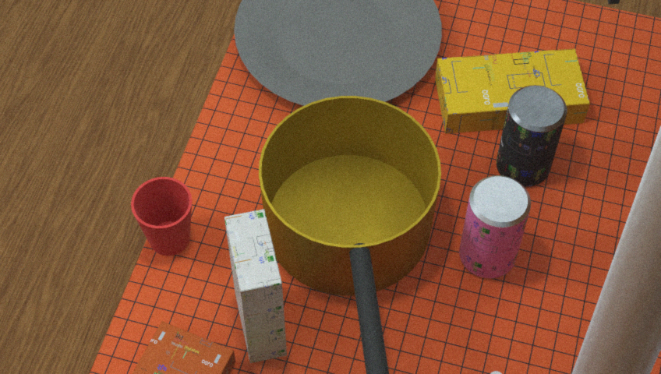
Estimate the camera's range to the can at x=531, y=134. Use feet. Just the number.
4.3
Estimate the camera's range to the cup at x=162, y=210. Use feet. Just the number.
4.4
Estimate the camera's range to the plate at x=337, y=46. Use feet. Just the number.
4.9
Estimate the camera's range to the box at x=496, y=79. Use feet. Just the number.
4.7
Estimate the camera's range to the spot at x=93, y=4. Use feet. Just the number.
8.3
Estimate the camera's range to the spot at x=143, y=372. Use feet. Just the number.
4.0
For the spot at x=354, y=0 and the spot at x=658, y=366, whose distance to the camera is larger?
spot at x=354, y=0
